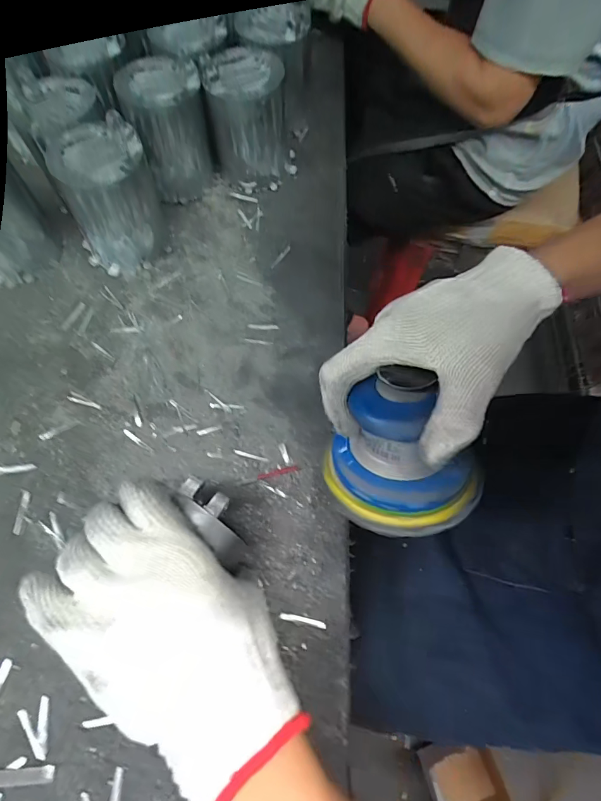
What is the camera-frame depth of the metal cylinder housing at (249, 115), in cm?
49.3
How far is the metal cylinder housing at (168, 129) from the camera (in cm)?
48.3
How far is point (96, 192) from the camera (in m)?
0.403
